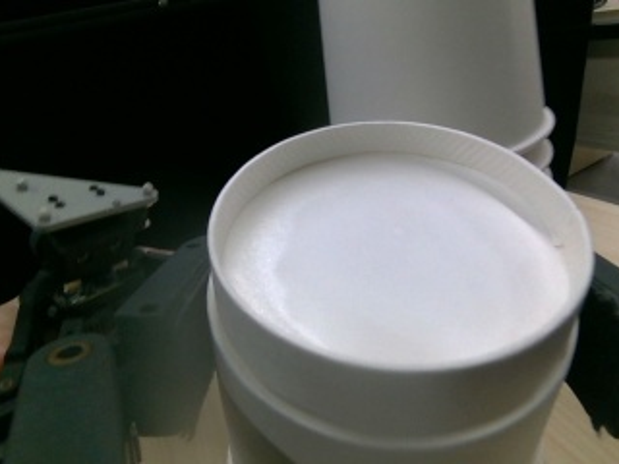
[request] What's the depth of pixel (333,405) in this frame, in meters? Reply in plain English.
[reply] From the viewpoint of this photo, pixel (333,405) is 0.061 m away.
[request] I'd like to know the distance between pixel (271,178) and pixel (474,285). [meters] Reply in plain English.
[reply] A string stretched from pixel (271,178) to pixel (474,285) would measure 0.048 m.
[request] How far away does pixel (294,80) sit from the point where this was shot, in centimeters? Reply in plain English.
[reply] The distance between the lens and pixel (294,80) is 116.5 cm.
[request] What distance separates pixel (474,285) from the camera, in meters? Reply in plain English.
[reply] The distance between the lens and pixel (474,285) is 0.073 m.
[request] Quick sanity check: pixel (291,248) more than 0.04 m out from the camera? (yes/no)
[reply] Yes.
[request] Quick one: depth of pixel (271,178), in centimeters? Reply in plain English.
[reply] The camera sees pixel (271,178) at a depth of 9.4 cm.
